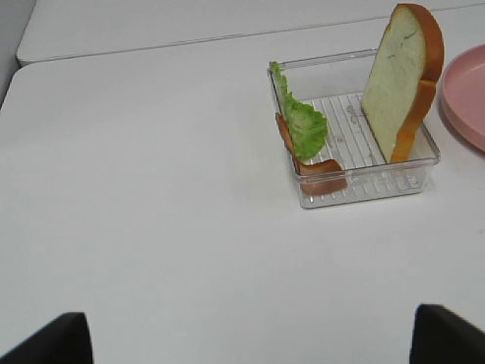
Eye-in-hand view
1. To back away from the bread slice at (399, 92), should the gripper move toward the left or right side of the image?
left
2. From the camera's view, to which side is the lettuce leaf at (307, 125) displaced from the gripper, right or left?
right
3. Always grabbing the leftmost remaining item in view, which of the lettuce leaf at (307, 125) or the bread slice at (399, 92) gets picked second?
the bread slice
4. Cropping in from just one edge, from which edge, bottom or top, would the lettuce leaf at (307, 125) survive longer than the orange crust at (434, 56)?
top
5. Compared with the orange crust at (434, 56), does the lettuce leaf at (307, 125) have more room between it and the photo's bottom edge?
no
